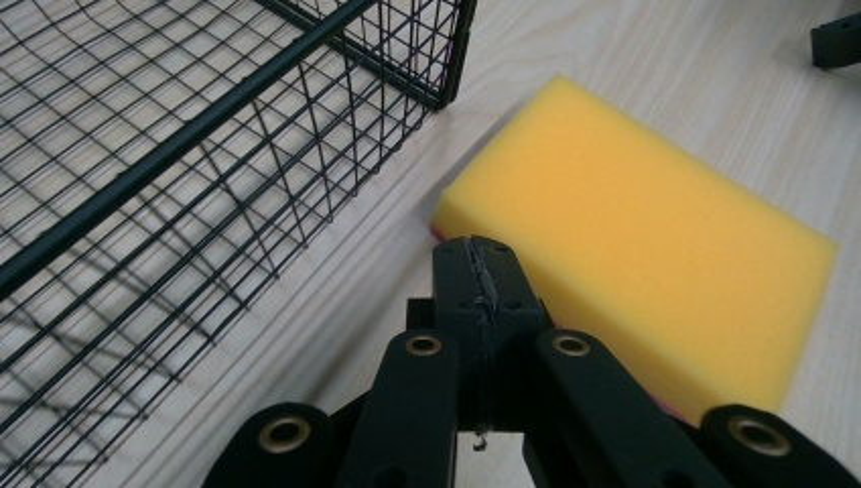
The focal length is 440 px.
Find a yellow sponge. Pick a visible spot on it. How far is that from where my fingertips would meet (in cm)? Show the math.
Where the fingertips would meet: pixel (468, 273), depth ≈ 11.4 cm
Yellow sponge: pixel (673, 269), depth ≈ 12.8 cm
Forward = object depth - fingertip depth = 12.8 - 11.4 = 1.4 cm
Right of the fingertips ≈ 6.1 cm
Down from the fingertips ≈ 0.0 cm
Total distance = sqrt(forward^2 + right^2 + down^2) = sqrt(1.4^2 + 6.1^2 + 0.0^2) = 6.3 cm
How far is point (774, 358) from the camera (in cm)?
11.8
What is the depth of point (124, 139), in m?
0.164
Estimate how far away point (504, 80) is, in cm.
19.6
